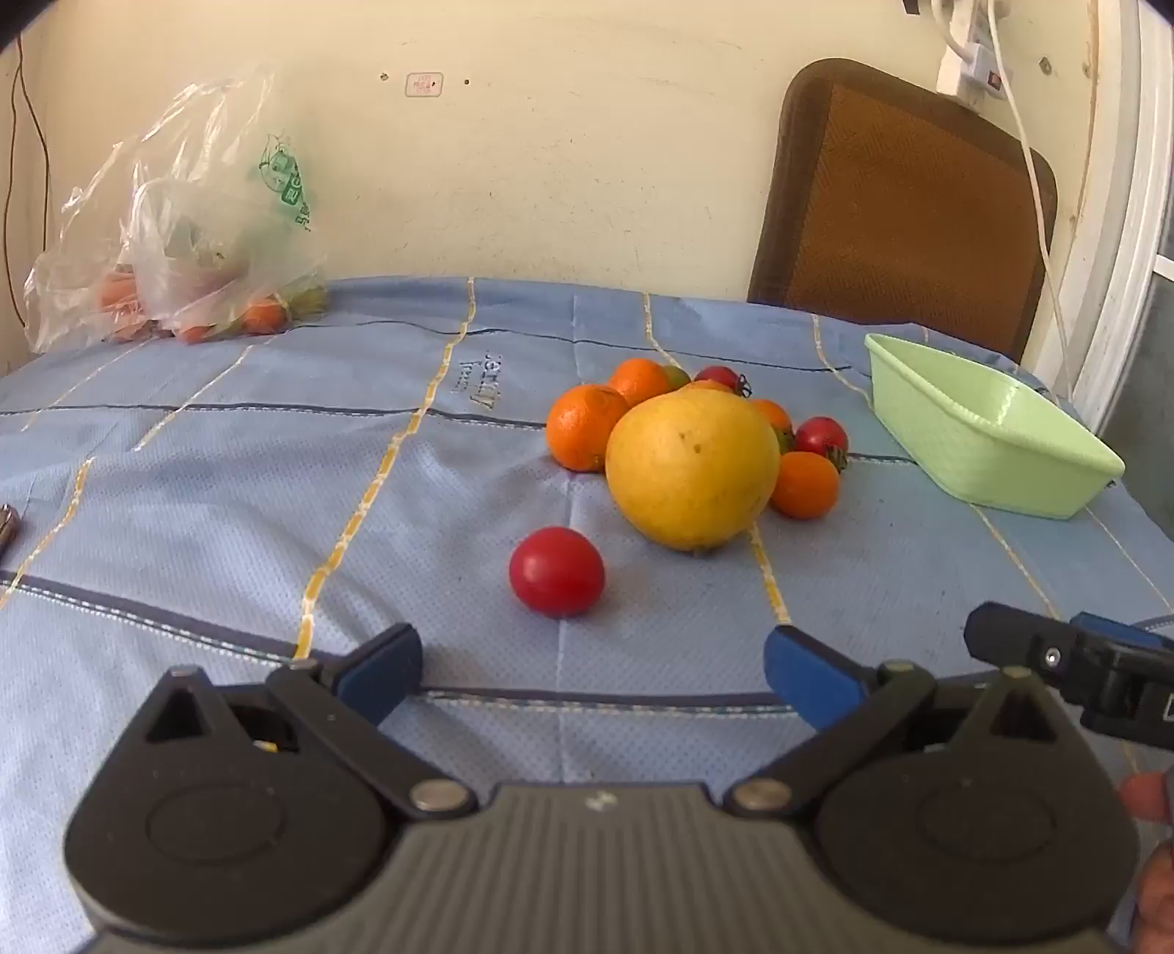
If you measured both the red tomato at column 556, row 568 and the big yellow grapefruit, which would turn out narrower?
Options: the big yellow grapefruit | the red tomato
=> the red tomato
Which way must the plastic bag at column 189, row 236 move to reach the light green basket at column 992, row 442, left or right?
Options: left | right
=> right
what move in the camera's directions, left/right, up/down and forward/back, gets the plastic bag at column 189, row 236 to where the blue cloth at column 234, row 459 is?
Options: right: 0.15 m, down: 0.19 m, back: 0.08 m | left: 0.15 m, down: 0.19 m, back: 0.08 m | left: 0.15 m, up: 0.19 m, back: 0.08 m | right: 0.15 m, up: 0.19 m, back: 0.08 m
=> right: 0.15 m, down: 0.19 m, back: 0.08 m
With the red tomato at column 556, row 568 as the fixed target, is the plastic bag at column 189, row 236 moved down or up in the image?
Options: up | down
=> down
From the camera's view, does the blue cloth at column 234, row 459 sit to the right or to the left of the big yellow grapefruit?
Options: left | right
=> left
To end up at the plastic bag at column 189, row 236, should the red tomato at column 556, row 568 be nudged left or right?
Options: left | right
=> left
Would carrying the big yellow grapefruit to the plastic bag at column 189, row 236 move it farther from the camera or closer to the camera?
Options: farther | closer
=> farther
